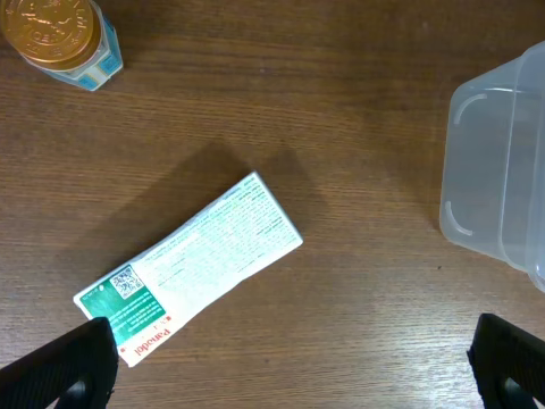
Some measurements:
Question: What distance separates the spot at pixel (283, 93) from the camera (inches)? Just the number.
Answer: 9.3

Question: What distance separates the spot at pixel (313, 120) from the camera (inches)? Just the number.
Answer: 9.5

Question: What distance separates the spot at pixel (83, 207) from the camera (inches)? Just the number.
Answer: 8.9

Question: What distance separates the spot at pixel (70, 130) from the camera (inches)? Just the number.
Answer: 8.8

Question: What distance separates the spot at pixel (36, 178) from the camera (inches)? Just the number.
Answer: 8.7

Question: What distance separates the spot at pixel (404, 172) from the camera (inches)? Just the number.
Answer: 9.9

